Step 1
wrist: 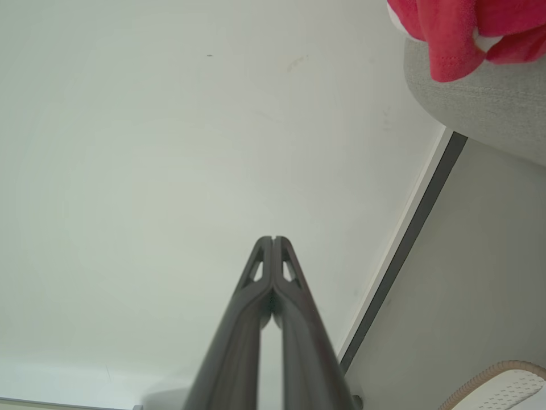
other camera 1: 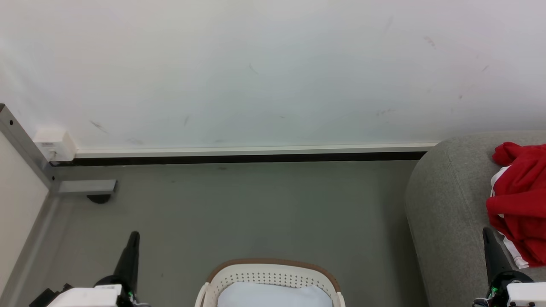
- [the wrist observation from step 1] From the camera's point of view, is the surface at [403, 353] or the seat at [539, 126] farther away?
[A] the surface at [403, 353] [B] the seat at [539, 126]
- A
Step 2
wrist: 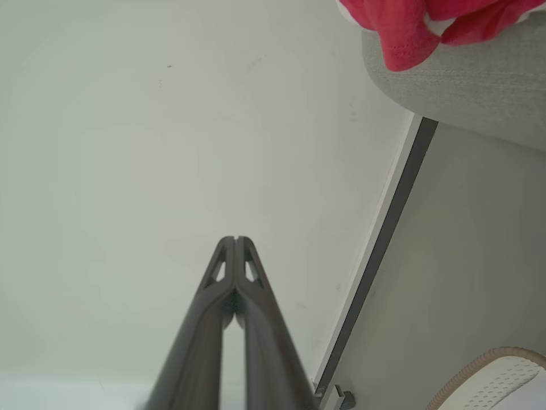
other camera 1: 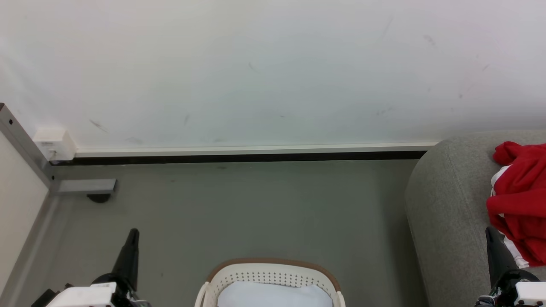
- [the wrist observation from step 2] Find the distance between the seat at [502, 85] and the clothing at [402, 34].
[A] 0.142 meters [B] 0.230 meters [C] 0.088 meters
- C
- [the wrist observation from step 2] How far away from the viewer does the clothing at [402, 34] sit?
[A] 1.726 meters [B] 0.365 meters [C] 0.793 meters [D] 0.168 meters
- D
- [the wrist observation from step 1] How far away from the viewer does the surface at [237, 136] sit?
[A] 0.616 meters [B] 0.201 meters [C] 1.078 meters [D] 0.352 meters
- A
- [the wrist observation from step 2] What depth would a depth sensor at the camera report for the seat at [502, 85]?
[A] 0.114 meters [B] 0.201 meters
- B
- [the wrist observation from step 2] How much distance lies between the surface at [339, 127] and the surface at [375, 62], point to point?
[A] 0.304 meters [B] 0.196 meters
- A
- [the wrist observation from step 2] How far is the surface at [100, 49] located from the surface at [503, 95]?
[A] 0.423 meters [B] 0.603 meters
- B
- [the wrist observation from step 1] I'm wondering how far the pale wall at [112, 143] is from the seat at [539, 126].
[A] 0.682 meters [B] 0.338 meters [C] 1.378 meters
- A
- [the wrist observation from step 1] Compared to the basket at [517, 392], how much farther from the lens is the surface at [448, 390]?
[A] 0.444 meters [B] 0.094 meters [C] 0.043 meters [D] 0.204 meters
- D
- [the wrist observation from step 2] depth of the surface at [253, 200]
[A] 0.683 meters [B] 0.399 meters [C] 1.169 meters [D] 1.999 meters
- A
